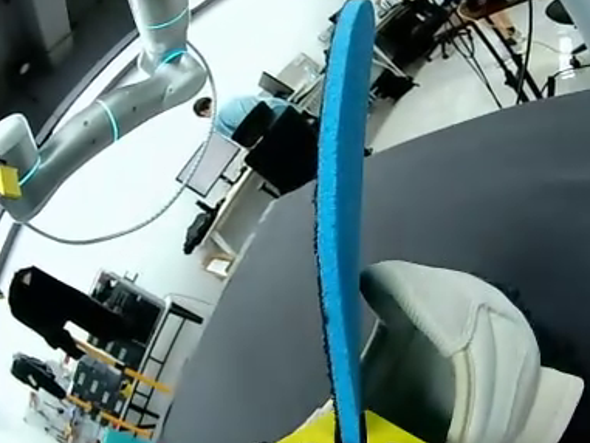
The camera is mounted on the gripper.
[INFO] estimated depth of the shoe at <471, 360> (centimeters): 9
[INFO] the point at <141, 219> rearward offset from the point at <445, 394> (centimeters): 269
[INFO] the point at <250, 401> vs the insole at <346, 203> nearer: insole at <346, 203>
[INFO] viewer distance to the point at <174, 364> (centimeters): 283
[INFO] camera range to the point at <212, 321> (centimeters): 78
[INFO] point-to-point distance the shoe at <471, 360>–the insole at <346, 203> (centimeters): 7
